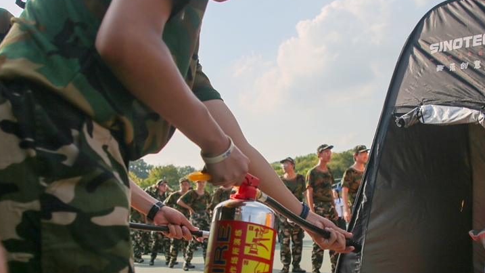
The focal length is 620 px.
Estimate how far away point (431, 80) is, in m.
2.894
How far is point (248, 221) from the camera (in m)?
1.404
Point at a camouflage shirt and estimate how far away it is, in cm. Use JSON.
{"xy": [86, 5], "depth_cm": 127.5}
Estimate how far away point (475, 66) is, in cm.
276.7
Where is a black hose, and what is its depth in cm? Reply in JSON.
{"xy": [298, 219], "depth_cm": 157.1}
